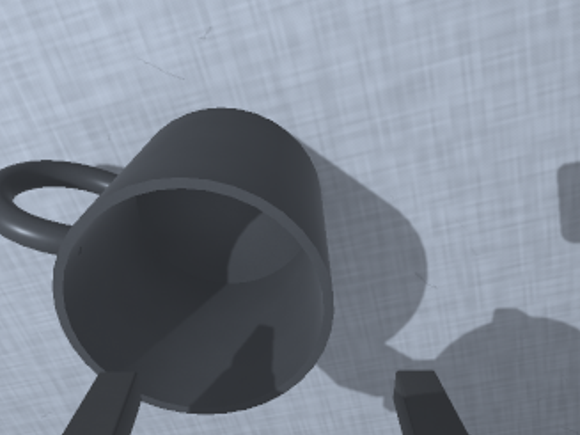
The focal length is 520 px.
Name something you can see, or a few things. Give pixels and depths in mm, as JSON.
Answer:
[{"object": "mug", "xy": [188, 260], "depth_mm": 229}]

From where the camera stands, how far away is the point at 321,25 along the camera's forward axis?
193 millimetres

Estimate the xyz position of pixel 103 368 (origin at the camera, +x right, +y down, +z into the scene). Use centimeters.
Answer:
(-5.9, 4.8, 15.8)

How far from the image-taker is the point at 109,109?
0.206 m

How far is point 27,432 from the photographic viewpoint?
0.280 m

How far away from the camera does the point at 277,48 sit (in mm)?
196

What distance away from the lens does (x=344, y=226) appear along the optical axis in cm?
22.6

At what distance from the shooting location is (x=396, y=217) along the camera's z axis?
224 millimetres

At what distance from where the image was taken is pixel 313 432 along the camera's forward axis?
0.909ft

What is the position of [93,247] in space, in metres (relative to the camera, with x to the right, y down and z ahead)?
(-0.065, 0.010, 0.168)

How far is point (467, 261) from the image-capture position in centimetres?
23.3
